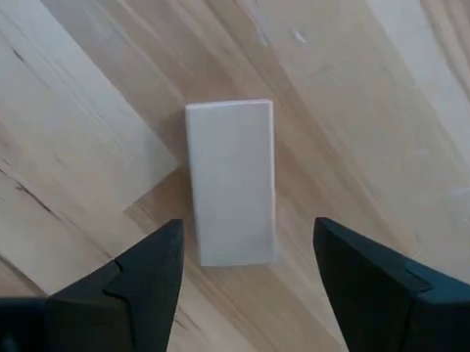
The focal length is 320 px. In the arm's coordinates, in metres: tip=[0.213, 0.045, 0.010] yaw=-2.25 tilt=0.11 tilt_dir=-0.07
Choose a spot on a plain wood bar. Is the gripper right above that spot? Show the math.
Plain wood bar: pixel (230, 182)
Going straight down, the gripper lands at: (252, 217)
Offset right in the image ≈ -0.008 m
Offset up in the image ≈ 0.014 m
Image right, in the arm's axes = (cos(yaw), sin(yaw)) = (cos(-2.25), sin(-2.25)) = (-0.628, -0.778)
Image up, in the arm's axes = (-sin(yaw), cos(yaw)) = (0.778, -0.628)
Move = offset right × image right + offset up × image up = -0.008 × (-0.628, -0.778) + 0.014 × (0.778, -0.628) = (0.016, -0.003) m
Target = tip + move = (0.213, 0.045) + (0.016, -0.003) = (0.229, 0.042) m
Length of the move = √(0.016² + (-0.003)²) = 0.016 m
Lined up (within 0.02 m)? 0.016 < 0.02, so yes
